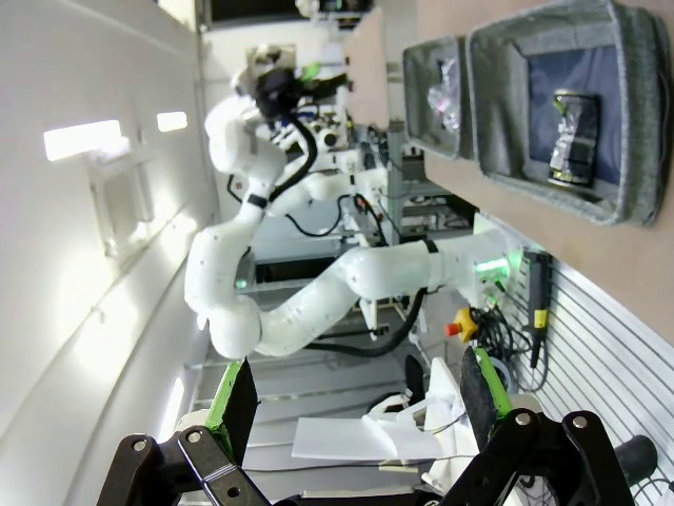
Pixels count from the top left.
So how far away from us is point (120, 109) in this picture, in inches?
106.4
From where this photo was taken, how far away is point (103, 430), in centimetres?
195.6
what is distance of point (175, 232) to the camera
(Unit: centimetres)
381.9
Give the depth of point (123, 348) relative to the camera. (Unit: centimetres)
243.0
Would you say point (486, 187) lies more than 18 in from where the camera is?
Yes
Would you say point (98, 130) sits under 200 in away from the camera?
Yes
